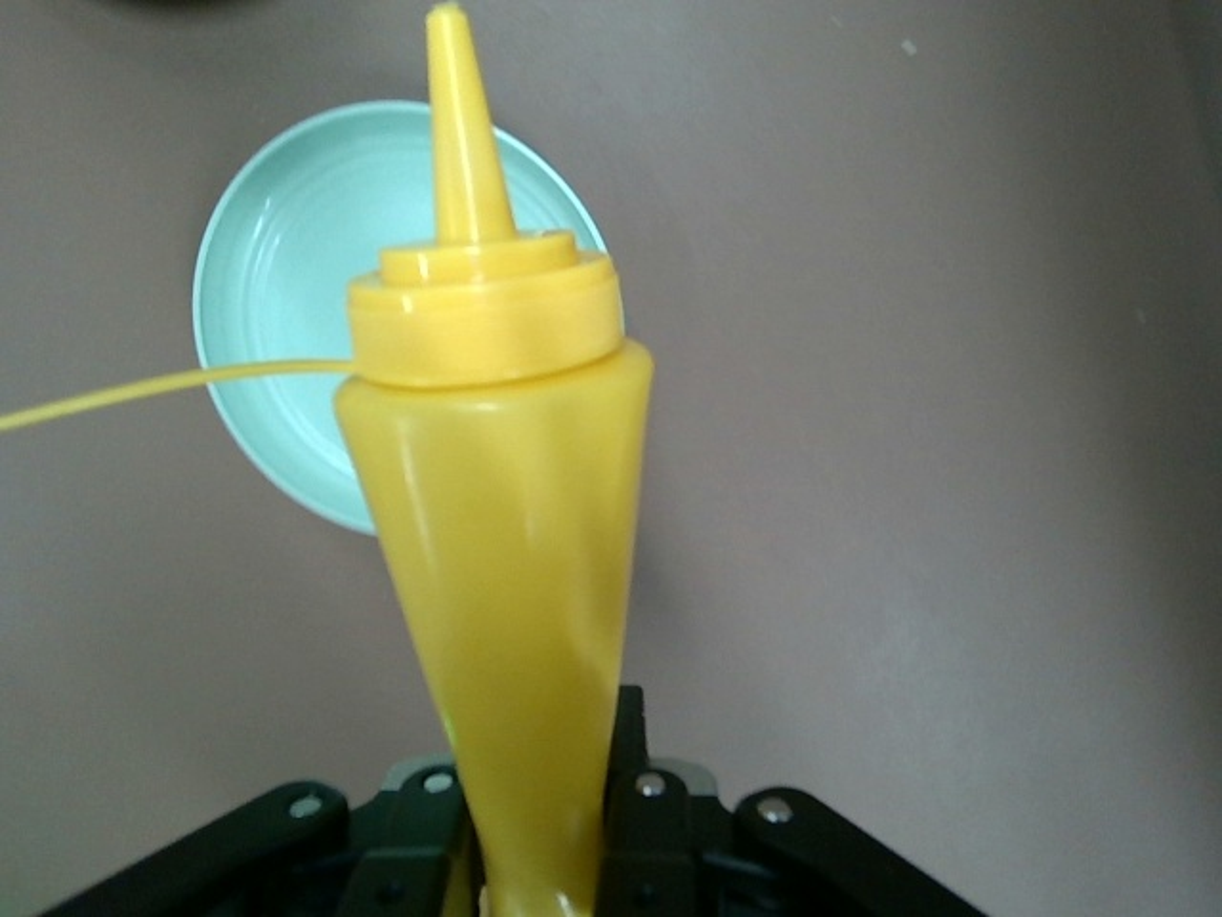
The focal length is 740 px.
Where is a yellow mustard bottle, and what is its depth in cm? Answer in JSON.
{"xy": [493, 402], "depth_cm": 8.4}
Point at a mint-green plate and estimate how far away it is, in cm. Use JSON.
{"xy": [337, 190], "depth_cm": 33.9}
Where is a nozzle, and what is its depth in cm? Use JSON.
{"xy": [468, 180], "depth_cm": 8.6}
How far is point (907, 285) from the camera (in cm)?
36.5
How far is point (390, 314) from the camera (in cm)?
8.4
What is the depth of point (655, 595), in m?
0.41
